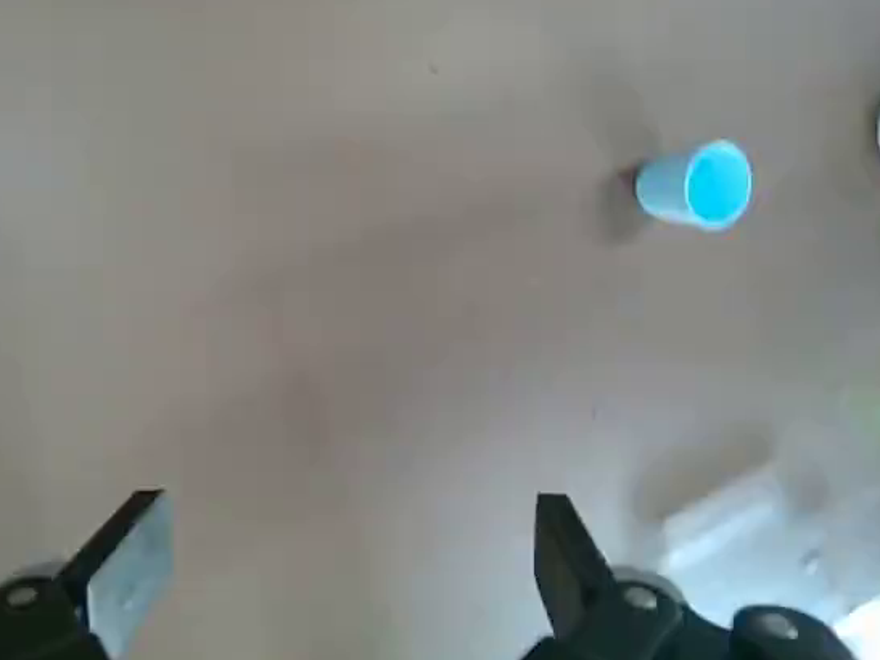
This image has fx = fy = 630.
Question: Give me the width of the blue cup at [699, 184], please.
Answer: about 0.073 metres

